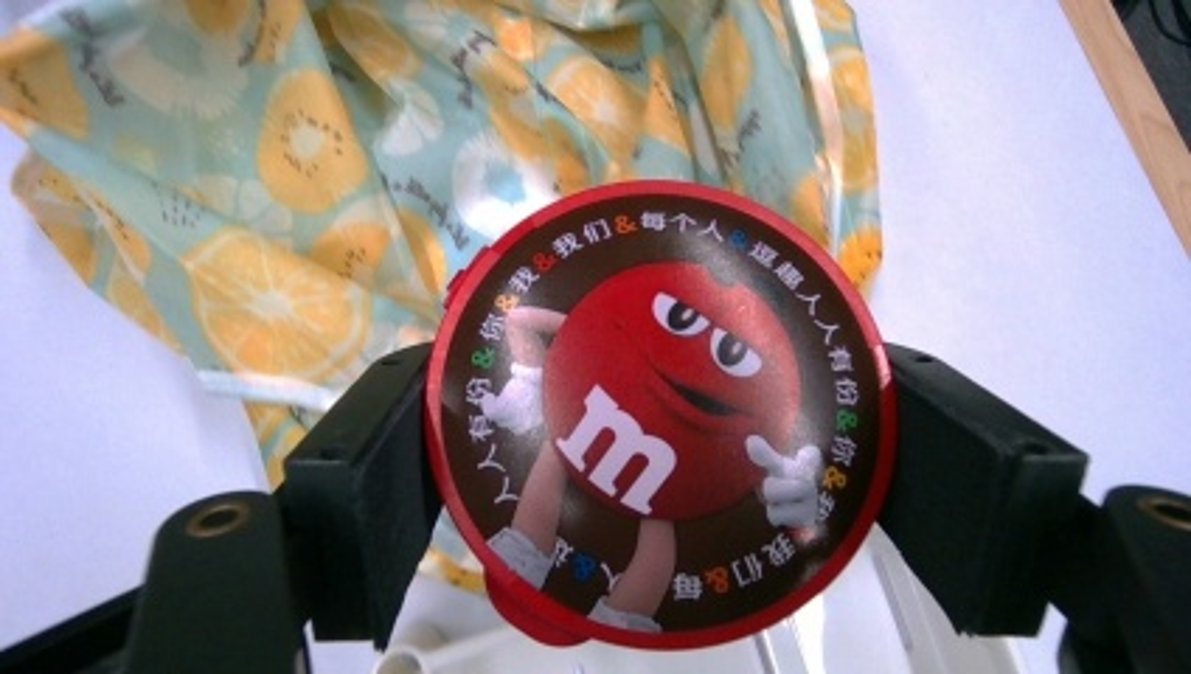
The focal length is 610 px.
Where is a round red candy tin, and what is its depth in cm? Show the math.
Position in the image: (658, 386)
Opposite edges: (428, 414), (891, 414)
Size in the image = 891 - 428 = 463 px
True size ≈ 6.4 cm
Depth = focal length × true size / size in the image = 610 × 6.4 / 463 = 8.4 cm
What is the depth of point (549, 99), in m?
0.231
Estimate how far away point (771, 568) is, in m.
0.080
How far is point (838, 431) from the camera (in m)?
0.083
